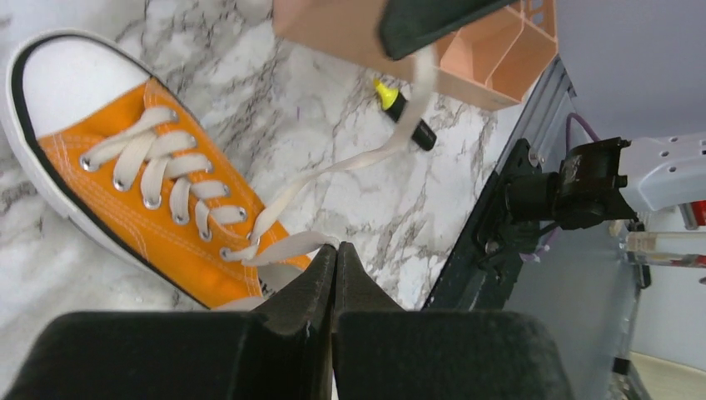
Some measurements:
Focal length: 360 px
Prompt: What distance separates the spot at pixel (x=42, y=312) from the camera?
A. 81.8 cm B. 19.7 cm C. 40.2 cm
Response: B.

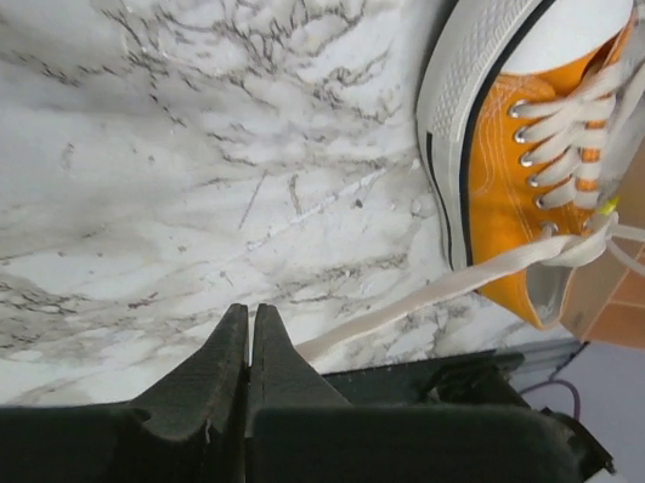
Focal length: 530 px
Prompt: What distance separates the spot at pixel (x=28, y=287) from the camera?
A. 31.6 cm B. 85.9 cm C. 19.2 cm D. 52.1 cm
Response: C.

